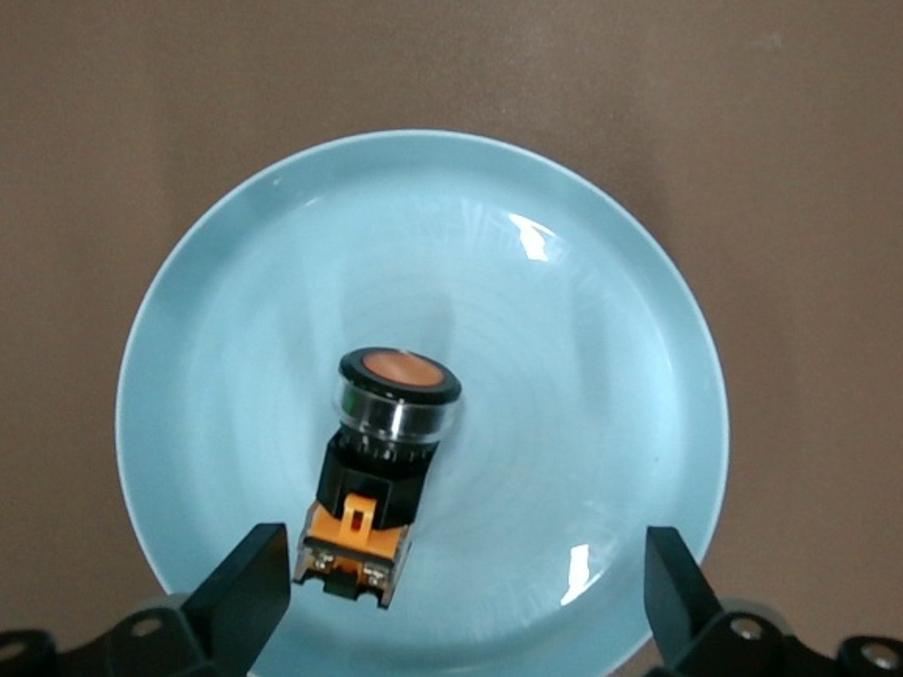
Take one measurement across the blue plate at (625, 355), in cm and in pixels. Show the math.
Real size ≈ 18.5 cm
Edges: (116, 414), (727, 414)
Apparent size = 727 - 116 = 611 px
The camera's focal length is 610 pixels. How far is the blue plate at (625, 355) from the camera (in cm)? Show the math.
Depth = focal length · real size / apparent size = 610 · 18.5 / 611 = 18.5 cm
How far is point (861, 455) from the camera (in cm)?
20.2
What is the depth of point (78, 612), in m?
0.210
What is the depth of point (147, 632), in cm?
10.3
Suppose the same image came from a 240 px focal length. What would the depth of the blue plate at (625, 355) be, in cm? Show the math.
Depth = focal length · real size / apparent size = 240 · 18.5 / 611 = 7.3 cm
